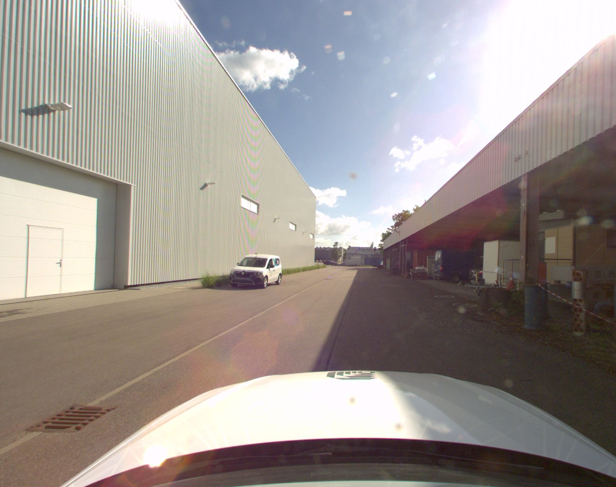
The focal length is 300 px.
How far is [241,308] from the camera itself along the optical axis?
32.5 feet

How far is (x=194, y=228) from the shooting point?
18.6 m

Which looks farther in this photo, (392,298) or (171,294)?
(171,294)

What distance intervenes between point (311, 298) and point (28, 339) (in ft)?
26.7

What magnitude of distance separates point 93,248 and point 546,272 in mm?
15762

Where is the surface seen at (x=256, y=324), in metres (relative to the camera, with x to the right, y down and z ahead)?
(-1.23, 1.99, 7.46)

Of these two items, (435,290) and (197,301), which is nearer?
(197,301)

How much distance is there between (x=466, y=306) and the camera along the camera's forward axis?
9.16 m

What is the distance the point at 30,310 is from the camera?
337 inches

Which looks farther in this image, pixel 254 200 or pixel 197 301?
pixel 254 200

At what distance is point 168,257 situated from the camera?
16226mm

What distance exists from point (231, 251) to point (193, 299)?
12.1m

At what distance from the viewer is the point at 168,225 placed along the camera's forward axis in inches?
637

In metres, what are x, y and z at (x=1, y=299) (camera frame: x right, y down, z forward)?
(-8.86, 1.66, 9.90)

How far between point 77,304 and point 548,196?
20.2m

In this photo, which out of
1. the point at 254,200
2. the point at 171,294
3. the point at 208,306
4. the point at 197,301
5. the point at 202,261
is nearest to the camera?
the point at 208,306

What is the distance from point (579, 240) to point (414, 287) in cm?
905

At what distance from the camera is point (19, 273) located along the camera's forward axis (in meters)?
10.4

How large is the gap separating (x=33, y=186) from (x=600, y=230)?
1777 centimetres

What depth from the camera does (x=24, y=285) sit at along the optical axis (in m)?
10.5

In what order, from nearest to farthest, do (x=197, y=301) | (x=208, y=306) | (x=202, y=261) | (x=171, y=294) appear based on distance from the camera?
(x=208, y=306), (x=197, y=301), (x=171, y=294), (x=202, y=261)

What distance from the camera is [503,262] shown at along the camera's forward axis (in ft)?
34.9

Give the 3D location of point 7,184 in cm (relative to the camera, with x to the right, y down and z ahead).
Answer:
(-872, -168, 1010)
